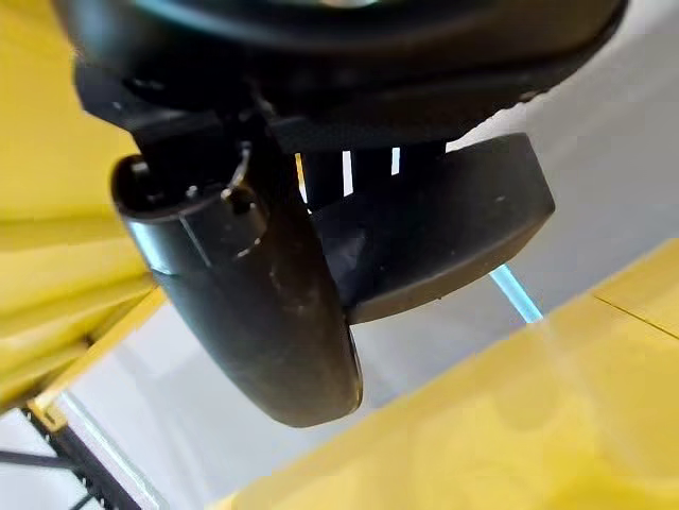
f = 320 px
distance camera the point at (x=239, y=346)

About 6.2 centimetres

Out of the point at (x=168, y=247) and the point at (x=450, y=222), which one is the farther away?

The point at (x=450, y=222)

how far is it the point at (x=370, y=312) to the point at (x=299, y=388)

About 2.4 centimetres

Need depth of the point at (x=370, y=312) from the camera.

About 7.5 centimetres

